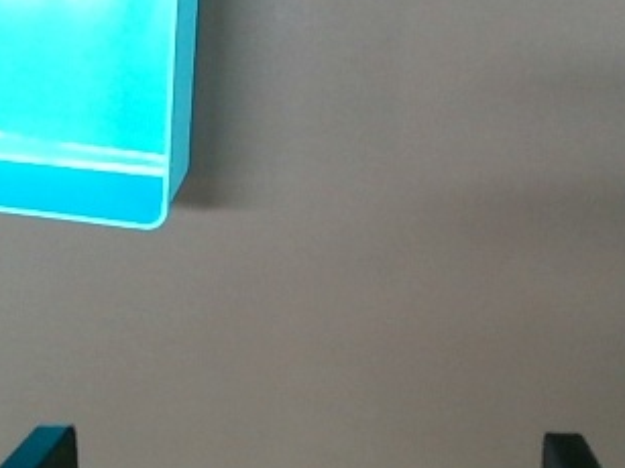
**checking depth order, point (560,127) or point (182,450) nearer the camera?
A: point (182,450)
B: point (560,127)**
B

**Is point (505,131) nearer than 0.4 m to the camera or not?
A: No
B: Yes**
A

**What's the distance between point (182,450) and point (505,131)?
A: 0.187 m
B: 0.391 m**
B

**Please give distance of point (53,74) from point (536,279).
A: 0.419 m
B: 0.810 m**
A

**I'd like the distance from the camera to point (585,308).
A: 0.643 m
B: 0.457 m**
A

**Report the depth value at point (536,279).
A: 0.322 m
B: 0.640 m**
B

